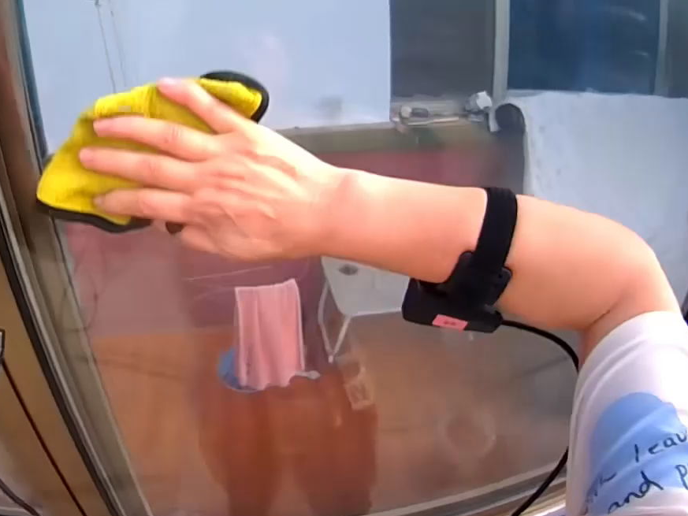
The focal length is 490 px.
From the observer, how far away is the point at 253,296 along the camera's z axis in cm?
127.8

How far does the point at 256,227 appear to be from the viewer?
0.295 metres

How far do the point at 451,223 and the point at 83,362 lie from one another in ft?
1.156

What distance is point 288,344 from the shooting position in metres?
1.398

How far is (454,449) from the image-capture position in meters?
1.470

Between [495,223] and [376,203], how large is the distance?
0.244ft

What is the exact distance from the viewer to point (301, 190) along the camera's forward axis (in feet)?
0.955

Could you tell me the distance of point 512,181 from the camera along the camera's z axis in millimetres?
1724

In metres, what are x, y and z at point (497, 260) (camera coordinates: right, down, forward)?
(0.093, 0.003, 0.282)

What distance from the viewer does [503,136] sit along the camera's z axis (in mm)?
1695

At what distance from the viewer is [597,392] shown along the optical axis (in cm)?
24.3

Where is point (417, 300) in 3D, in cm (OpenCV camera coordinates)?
(5.2, 3.0, 33.8)

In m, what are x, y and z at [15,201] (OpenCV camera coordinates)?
(-0.246, -0.040, 0.305)

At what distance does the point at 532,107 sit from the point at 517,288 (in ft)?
5.362

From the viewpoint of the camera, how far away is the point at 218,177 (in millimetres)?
284
